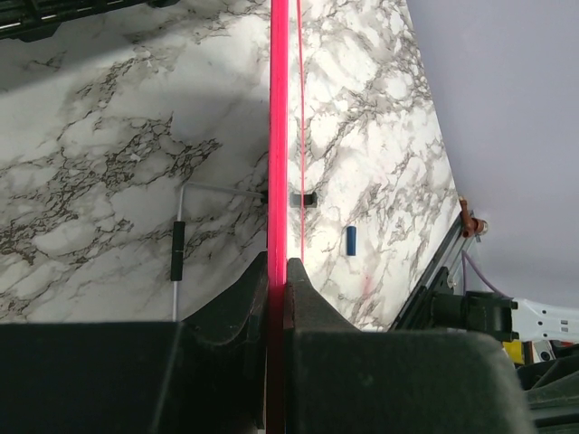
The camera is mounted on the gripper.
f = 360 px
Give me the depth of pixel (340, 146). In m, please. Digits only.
0.508
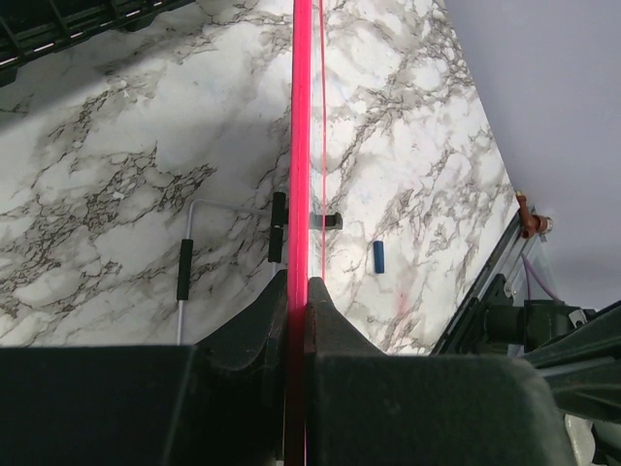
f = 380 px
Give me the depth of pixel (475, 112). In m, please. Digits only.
0.697
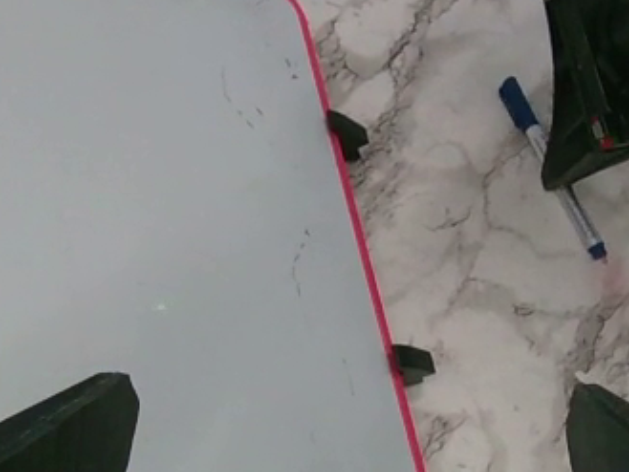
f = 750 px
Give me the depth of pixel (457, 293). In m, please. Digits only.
0.442
